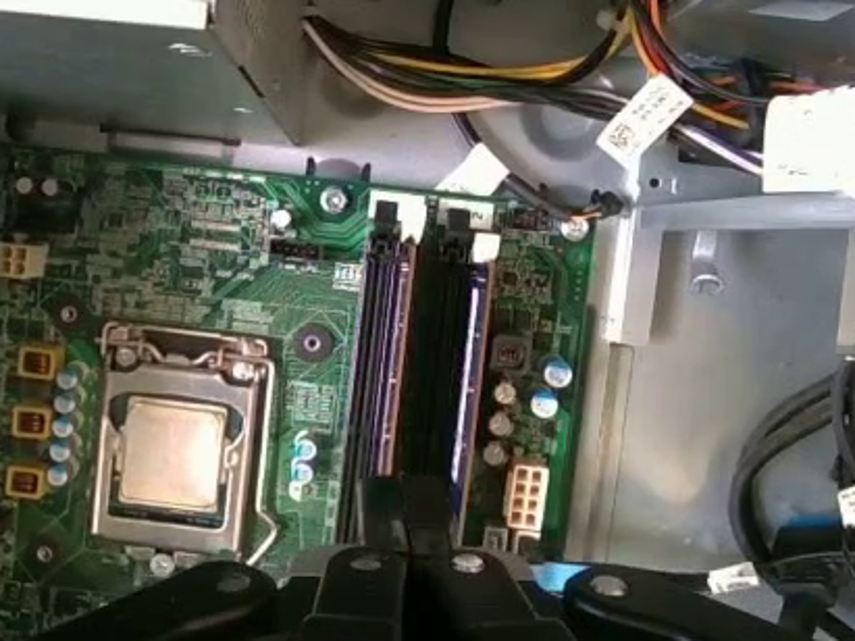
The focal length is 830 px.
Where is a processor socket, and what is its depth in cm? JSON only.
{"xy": [182, 448], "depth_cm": 24.6}
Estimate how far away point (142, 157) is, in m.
0.251
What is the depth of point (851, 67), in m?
0.234
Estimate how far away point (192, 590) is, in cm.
10.8
